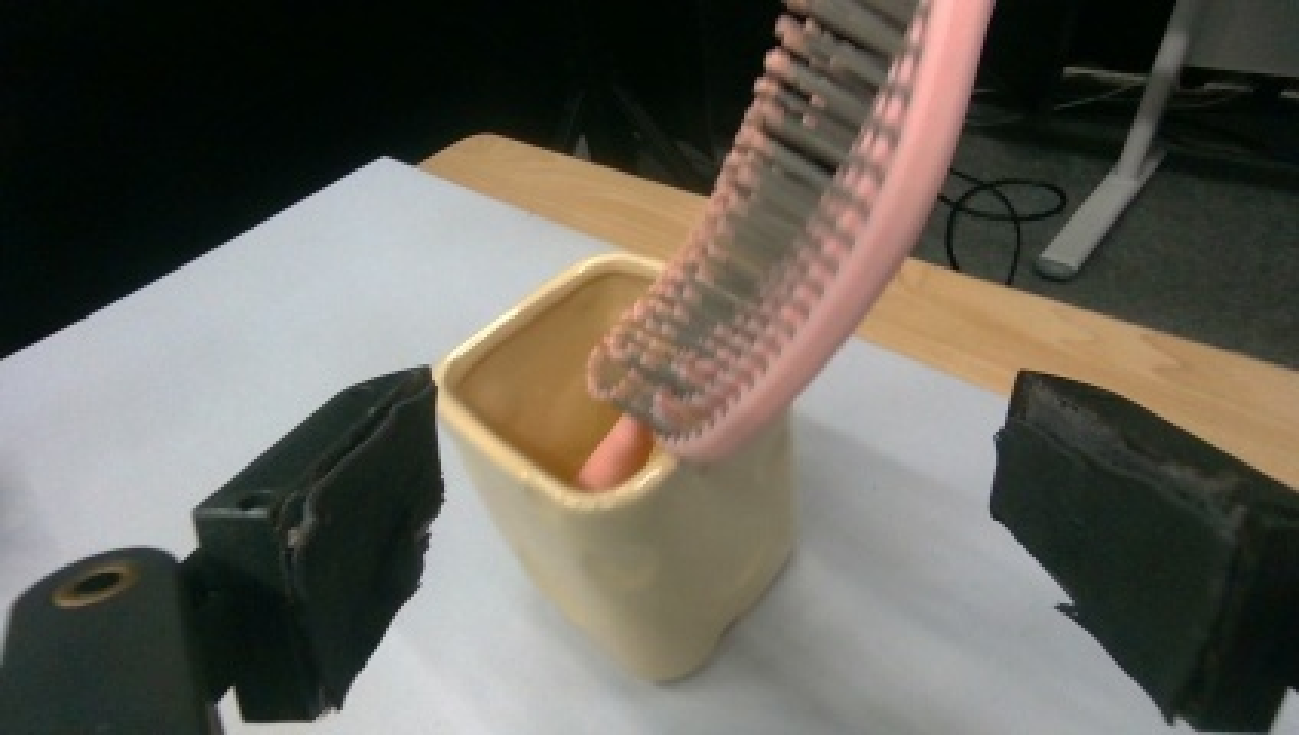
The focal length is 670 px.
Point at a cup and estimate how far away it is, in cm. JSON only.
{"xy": [629, 506], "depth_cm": 14.9}
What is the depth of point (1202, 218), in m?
1.29
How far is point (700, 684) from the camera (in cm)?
22.2
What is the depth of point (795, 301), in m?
0.11
